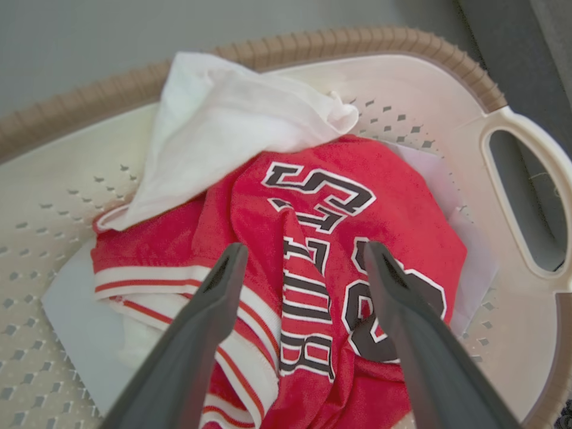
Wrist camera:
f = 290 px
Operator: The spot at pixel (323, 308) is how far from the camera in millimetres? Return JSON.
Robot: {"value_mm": 157}
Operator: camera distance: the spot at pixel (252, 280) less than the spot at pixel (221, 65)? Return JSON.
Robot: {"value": false}
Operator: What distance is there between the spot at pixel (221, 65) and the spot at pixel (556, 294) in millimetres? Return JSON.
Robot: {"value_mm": 212}
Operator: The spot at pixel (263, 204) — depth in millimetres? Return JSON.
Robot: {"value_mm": 163}
